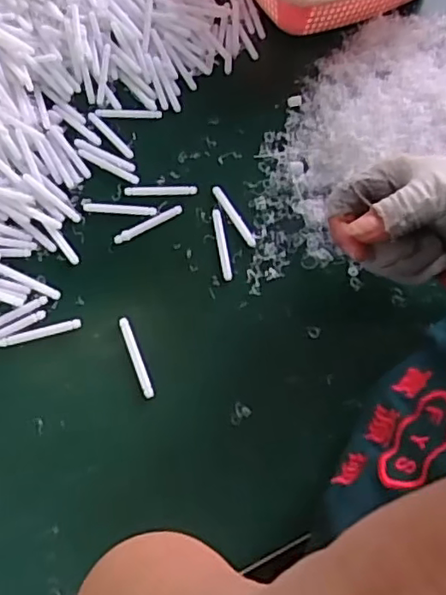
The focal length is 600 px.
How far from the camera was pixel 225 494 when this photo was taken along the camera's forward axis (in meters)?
0.417

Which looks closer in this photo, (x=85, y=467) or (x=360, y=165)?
(x=85, y=467)

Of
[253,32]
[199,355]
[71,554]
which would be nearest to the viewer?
[71,554]

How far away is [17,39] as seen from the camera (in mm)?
497

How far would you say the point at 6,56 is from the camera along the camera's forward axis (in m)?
0.491

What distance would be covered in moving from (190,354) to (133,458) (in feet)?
0.258

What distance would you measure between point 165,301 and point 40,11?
29.6 cm

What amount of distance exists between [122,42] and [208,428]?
339mm

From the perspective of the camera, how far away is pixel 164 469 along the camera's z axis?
0.421 meters

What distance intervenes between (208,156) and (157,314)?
0.146 meters

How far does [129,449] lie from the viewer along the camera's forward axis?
0.423 metres

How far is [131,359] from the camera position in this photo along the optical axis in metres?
0.442

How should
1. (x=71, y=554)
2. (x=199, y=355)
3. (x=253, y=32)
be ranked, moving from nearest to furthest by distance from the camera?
(x=71, y=554), (x=199, y=355), (x=253, y=32)

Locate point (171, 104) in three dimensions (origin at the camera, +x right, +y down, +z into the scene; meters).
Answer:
(-0.046, -0.173, 0.514)

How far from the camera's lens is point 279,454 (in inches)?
16.82

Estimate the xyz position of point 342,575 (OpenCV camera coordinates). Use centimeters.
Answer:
(1.5, 3.5, 8.7)

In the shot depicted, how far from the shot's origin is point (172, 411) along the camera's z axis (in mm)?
434

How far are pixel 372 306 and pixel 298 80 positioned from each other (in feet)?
0.710

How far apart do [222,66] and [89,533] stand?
15.36 inches

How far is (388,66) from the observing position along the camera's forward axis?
51.1 cm

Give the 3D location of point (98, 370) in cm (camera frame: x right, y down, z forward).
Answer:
(-9.0, 5.0, 43.7)

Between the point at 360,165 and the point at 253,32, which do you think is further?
the point at 253,32

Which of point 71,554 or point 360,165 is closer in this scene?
point 71,554
